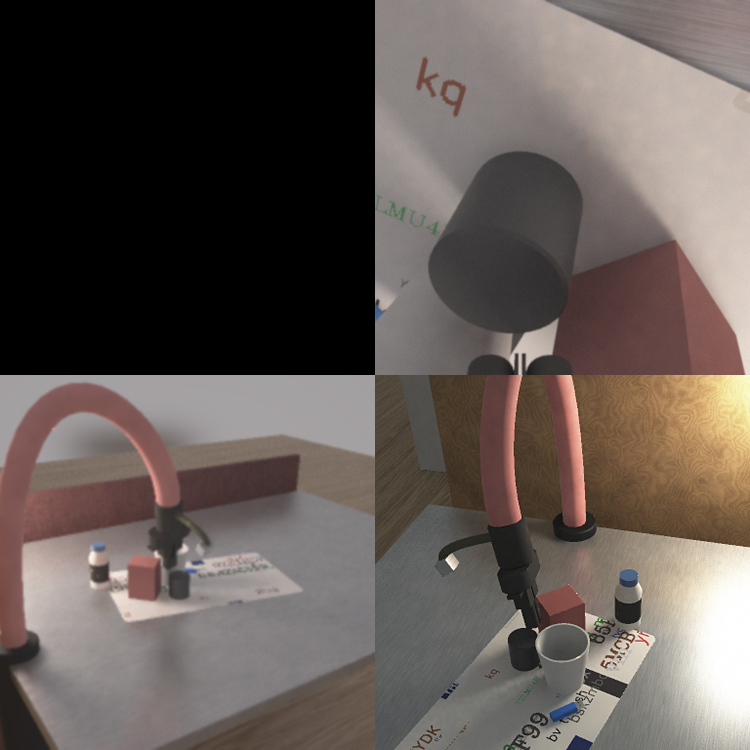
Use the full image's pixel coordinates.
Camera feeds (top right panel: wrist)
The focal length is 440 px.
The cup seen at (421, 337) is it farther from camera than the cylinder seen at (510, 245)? Yep.
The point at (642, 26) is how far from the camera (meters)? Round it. 0.14 m.
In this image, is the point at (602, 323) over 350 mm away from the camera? Nope.
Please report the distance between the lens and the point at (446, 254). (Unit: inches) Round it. 5 in.
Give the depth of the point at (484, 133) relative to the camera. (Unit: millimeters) 170 mm.
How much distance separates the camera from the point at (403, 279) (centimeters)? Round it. 22 cm.
